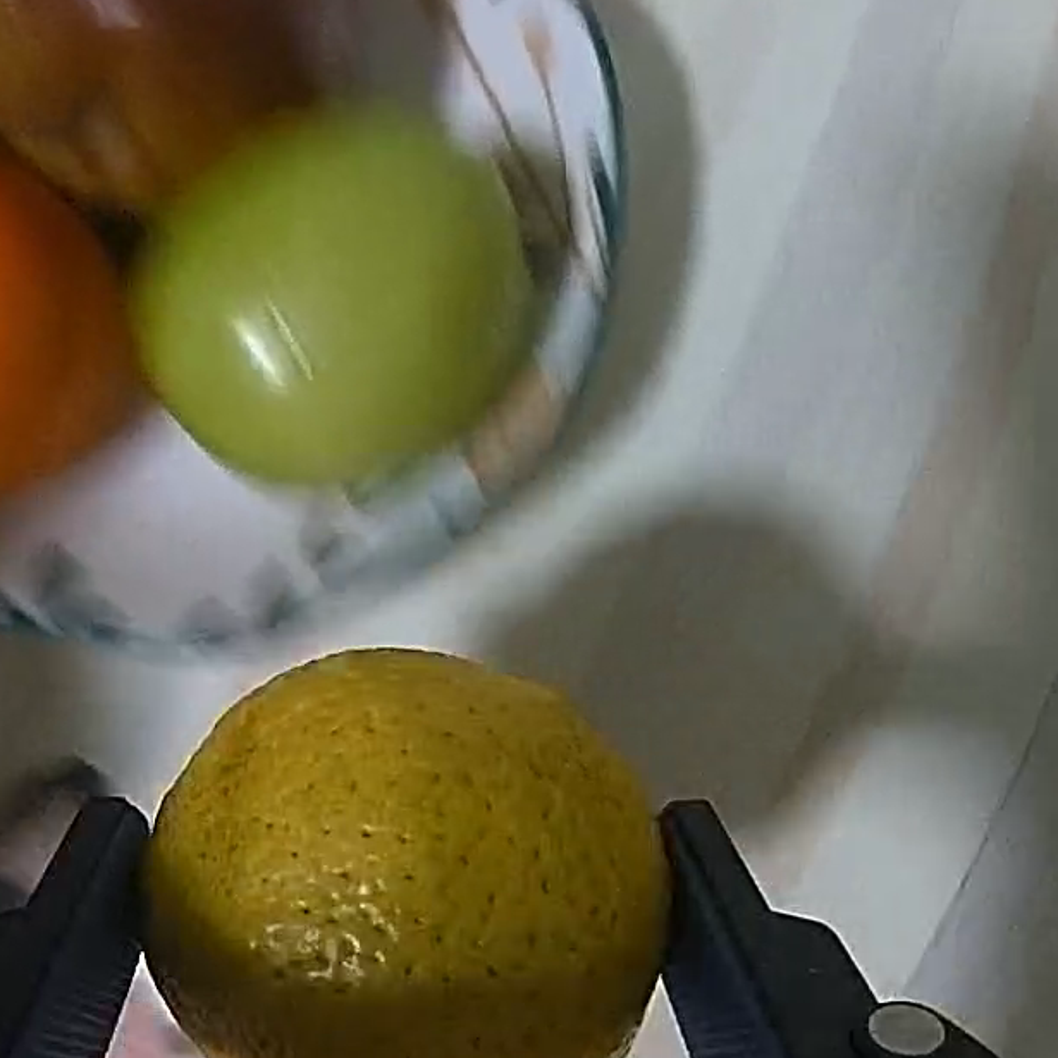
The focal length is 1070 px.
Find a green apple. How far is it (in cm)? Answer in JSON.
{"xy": [329, 298], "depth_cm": 13.1}
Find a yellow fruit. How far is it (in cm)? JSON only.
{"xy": [405, 873], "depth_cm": 8.7}
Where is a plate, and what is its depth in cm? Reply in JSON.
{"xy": [147, 547], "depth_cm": 18.5}
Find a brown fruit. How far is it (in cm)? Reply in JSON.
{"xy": [138, 35], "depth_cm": 13.9}
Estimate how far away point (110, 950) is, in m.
0.094
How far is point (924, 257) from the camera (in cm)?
16.9
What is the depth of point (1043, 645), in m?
0.158
